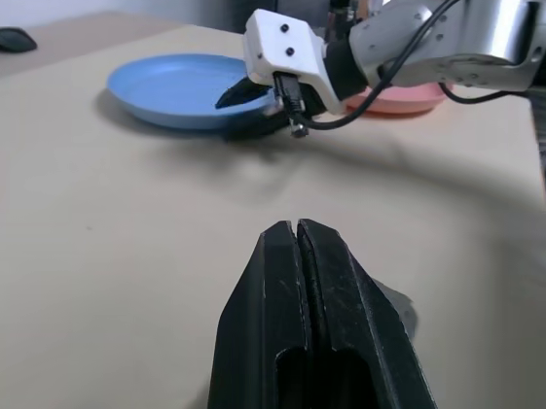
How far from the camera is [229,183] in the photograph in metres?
0.308

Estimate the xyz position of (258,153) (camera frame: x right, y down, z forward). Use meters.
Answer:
(-0.014, -0.047, 0.350)

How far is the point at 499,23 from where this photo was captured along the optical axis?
0.249 m

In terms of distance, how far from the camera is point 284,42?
0.926ft

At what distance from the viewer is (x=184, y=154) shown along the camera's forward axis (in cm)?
33.7

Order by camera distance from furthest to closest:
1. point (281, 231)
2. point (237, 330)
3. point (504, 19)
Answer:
point (504, 19) > point (281, 231) > point (237, 330)

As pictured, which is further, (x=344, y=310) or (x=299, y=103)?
(x=299, y=103)

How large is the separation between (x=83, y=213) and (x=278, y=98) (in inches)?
6.40

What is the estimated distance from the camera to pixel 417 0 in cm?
27.5

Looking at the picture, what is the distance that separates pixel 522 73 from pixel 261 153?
20.4 cm

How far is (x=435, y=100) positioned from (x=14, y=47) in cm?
58.3

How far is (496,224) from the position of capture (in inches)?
11.71

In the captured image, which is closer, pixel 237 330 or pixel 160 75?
pixel 237 330

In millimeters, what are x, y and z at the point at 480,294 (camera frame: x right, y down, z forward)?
(127, 56, 240)

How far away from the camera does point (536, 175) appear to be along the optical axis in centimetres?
36.5

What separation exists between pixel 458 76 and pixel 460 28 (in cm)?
3.4

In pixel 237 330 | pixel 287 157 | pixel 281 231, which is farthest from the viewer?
pixel 287 157

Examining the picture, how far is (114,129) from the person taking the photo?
36.4 centimetres

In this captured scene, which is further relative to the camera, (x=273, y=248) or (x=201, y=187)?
(x=201, y=187)

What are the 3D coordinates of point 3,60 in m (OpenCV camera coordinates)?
(-0.380, -0.204, 0.518)

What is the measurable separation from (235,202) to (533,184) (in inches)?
10.72

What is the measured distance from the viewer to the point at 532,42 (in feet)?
0.822

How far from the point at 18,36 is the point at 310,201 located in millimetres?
530
